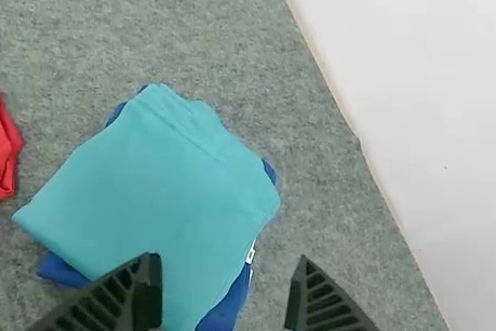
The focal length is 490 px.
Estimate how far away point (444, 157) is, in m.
0.49
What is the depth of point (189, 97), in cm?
47.8
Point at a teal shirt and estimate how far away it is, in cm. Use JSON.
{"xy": [152, 200], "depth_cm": 33.9}
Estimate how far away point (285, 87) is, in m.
0.55
